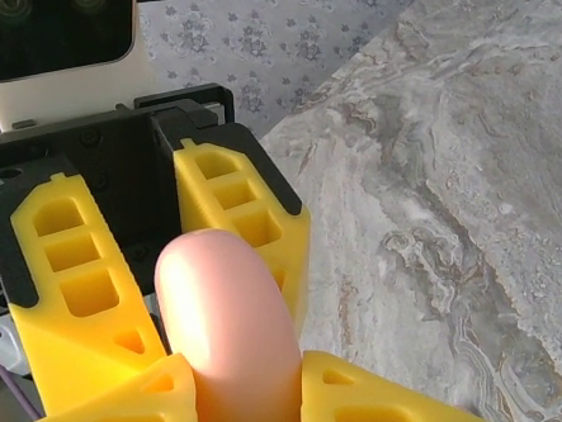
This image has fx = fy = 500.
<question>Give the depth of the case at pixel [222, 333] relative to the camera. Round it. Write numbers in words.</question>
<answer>Eight centimetres</answer>
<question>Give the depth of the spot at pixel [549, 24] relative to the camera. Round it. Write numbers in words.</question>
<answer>Fifty-one centimetres</answer>
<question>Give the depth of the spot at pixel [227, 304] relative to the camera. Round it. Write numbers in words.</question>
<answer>Eight centimetres</answer>
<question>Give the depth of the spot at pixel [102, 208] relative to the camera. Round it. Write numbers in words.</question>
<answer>Sixteen centimetres</answer>
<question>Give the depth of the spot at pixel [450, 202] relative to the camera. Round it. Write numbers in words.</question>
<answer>Forty-six centimetres</answer>
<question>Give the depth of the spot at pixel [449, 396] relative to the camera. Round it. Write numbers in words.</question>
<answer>Thirty-seven centimetres</answer>
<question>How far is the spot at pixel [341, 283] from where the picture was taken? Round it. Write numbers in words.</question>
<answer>Forty-eight centimetres</answer>
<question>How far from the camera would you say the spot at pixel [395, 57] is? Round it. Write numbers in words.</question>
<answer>Sixty-three centimetres</answer>
